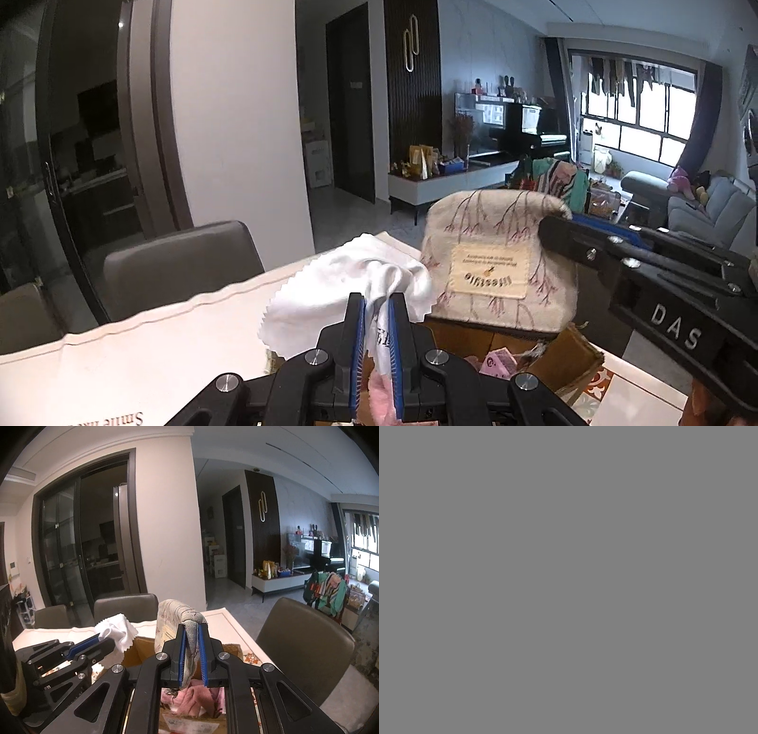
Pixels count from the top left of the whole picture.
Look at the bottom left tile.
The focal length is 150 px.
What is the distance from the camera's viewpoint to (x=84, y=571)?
129.4cm

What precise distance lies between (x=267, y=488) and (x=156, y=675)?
2.993 m

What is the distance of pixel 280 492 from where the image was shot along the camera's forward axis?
198.4 cm

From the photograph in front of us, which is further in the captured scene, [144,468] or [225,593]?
[225,593]

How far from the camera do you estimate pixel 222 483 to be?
100.98 inches

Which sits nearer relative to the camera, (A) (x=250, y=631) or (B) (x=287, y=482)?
(A) (x=250, y=631)

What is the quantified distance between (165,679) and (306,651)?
1.399 feet

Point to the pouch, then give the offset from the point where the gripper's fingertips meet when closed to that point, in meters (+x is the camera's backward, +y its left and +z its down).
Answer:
[172, 620], offset (-0.007, 0.019, -0.007)

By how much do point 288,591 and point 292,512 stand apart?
162.9 centimetres

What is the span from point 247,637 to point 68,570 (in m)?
1.993

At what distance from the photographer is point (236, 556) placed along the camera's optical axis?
3.012 metres

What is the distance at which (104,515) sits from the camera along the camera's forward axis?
268.2cm

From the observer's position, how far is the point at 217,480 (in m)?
2.417

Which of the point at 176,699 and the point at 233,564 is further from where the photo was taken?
the point at 233,564

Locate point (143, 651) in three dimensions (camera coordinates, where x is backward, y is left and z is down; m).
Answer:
(-0.292, 0.106, 0.137)

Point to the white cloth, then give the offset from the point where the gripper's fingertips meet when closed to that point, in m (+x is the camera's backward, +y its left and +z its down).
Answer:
[116,629], offset (-0.024, 0.091, 0.012)

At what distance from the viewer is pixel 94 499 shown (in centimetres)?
231.2

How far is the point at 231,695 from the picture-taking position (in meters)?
0.051

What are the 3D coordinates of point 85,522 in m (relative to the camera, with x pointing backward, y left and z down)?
(-2.604, 2.596, -1.636)
